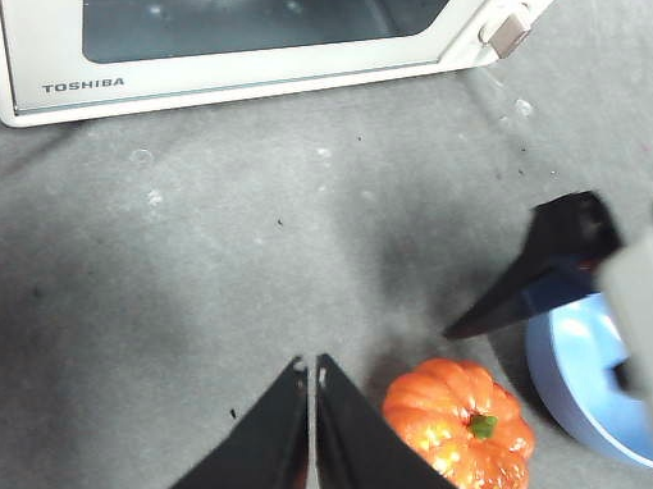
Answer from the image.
Does the TCP fall short of the pumpkin @ (x=460, y=428) after 76 millimetres along its heading? yep
How far do I shift left or right to line up with the pumpkin @ (x=460, y=428)? Something like 72 millimetres right.
How far are you from the steamer @ (x=214, y=77)? Measure from the fingertips. Around 268 millimetres, I'd say.
In the image, to point at the pumpkin @ (x=460, y=428), up or down for the end effector? Down, toward the pumpkin @ (x=460, y=428).
